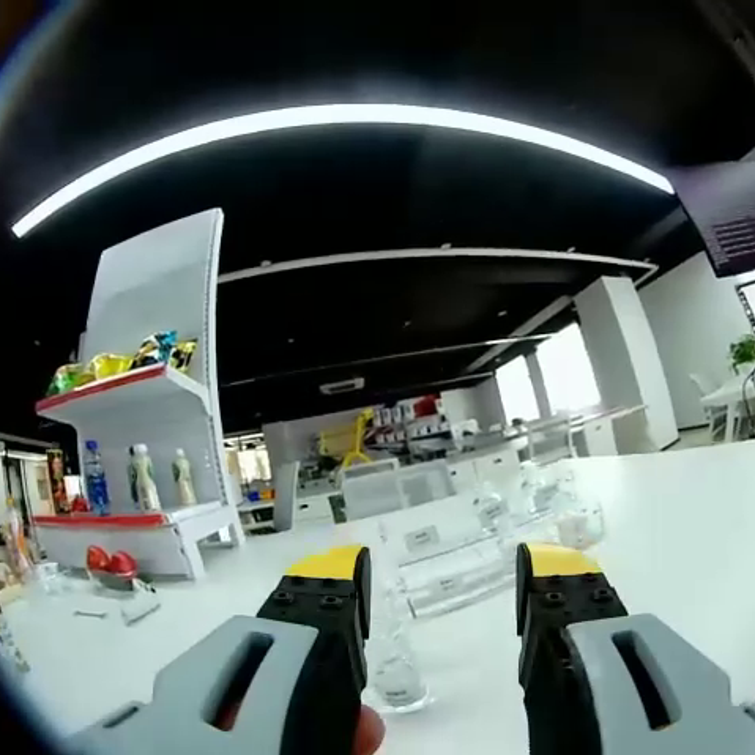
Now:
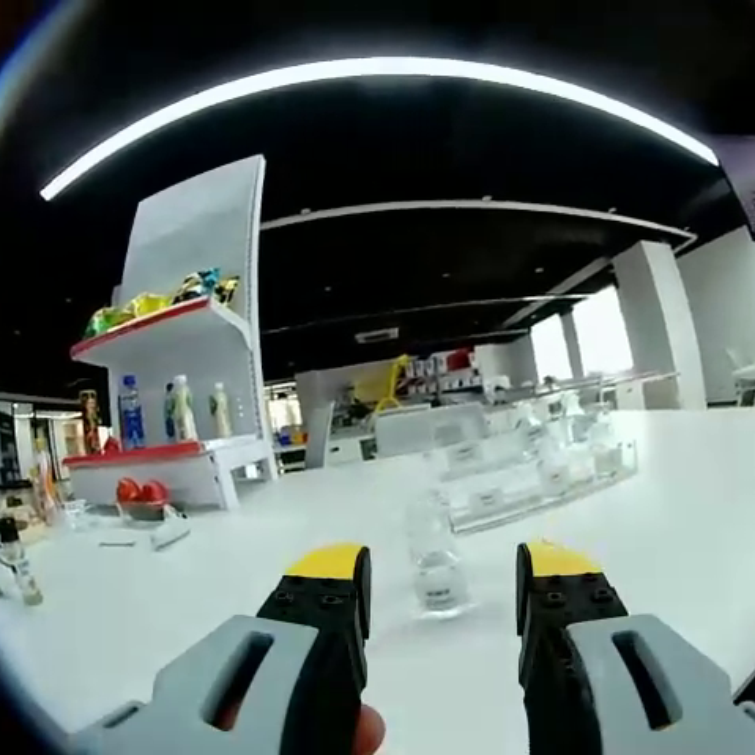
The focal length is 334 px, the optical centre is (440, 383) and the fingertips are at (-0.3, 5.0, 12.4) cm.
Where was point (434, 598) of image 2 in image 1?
[393, 697]
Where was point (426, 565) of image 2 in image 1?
[384, 663]
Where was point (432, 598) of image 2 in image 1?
[391, 697]
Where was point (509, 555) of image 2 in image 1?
[470, 642]
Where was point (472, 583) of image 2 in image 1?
[432, 674]
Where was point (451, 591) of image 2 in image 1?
[408, 692]
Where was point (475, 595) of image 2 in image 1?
[435, 687]
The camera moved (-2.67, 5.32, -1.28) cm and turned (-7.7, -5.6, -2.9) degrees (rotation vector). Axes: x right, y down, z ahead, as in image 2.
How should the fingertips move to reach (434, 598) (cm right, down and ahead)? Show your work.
Match in image 1: (393, 697)
Lens distortion: too large to triangulate
Depth by eye ≈ 22.3 cm
Right of the camera ≈ -0.5 cm
Down from the camera ≈ 16.9 cm
Offset = (right, down, depth) - fingertips = (-0.5, 16.9, 22.3) - (-0.3, 5.0, 12.4) = (-0.2, 11.9, 9.9) cm
Would the fingertips close on that exact spot? no
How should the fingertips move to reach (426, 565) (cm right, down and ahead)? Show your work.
Match in image 1: (384, 663)
Lens distortion: too large to triangulate
Depth by eye ≈ 23.3 cm
Right of the camera ≈ -1.1 cm
Down from the camera ≈ 14.2 cm
Offset = (right, down, depth) - fingertips = (-1.1, 14.2, 23.3) - (-0.3, 5.0, 12.4) = (-0.8, 9.2, 10.9) cm
Would the fingertips close on that exact spot? no
